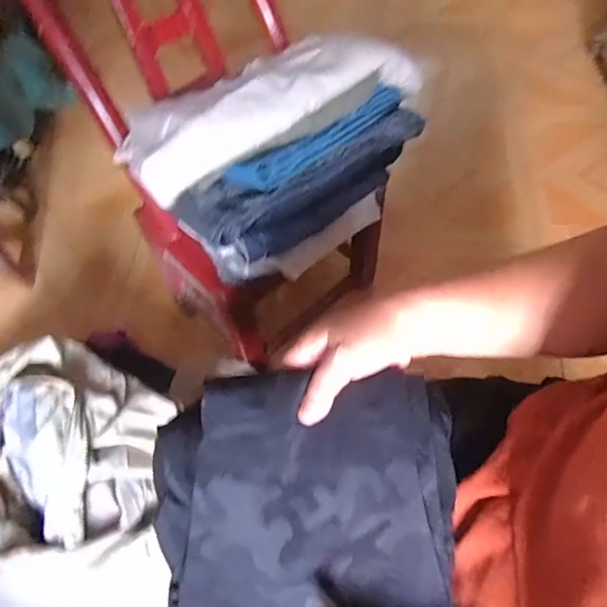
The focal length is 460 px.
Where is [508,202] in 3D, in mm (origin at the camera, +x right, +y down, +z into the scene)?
(517, -252, 1200)

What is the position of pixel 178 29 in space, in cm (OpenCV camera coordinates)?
(-18.9, -41.3, 71.3)

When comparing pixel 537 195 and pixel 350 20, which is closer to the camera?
pixel 537 195

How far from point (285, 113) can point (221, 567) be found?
495 mm

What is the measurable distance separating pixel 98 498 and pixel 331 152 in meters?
0.58

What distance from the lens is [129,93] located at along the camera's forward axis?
1.31 m

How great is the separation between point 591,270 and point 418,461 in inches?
7.73

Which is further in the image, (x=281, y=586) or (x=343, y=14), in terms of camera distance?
(x=343, y=14)

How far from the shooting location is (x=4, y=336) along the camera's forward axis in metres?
1.09

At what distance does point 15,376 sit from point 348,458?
56.9 centimetres

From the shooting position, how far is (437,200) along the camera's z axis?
1.19m

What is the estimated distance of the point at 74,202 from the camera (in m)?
1.16

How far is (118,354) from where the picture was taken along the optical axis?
33.67 inches

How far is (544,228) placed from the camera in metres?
1.16

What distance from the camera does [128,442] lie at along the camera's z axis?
2.141 ft

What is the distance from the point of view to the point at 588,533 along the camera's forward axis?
0.24m

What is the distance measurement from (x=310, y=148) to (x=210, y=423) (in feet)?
1.32

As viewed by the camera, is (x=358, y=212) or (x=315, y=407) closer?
(x=315, y=407)

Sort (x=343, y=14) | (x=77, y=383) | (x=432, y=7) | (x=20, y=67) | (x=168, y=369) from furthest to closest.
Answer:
(x=432, y=7) > (x=343, y=14) > (x=20, y=67) > (x=168, y=369) > (x=77, y=383)

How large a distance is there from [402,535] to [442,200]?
0.98 m

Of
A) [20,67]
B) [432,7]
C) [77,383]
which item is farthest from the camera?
[432,7]

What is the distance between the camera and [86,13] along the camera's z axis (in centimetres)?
119.3

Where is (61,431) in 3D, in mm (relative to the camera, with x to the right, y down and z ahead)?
(-346, 183, 641)
